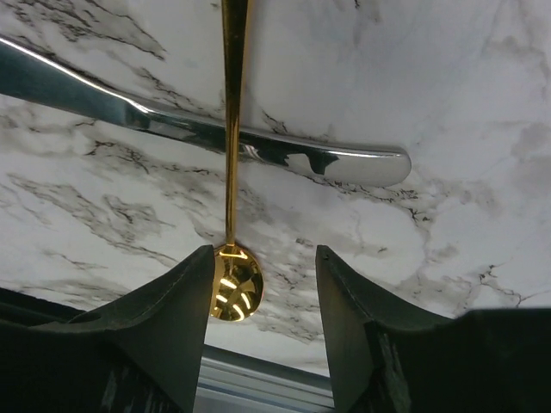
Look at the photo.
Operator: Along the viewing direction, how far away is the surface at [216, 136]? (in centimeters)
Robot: The camera is 13.4 centimeters from the surface at [216, 136].
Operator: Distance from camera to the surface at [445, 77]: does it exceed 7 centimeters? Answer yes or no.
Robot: Yes.
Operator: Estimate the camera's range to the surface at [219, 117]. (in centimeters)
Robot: 13.1 centimeters or so.
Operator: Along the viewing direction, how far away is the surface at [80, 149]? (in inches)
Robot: The surface at [80, 149] sits about 5.6 inches away.
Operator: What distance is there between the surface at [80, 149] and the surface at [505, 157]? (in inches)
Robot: The distance is about 7.1 inches.
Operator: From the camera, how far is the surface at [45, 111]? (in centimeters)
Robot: The surface at [45, 111] sits about 13.0 centimeters away.
